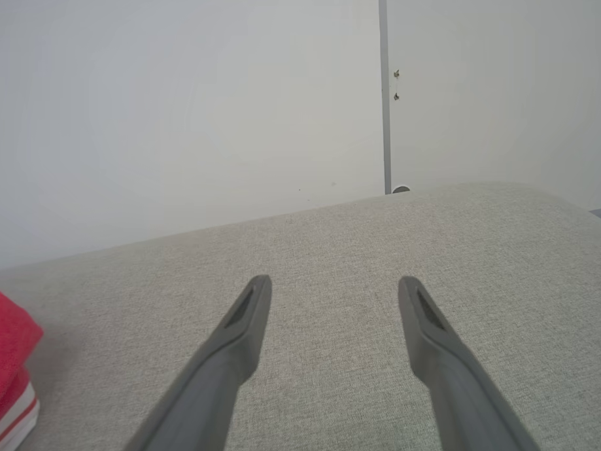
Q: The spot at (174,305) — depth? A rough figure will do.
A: Approximately 27 cm
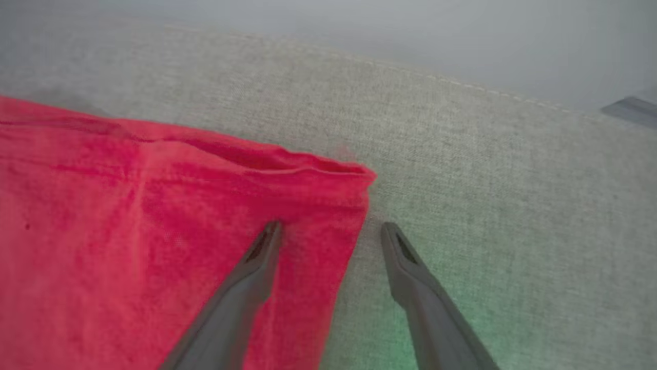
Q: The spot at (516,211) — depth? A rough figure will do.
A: Approximately 12 cm
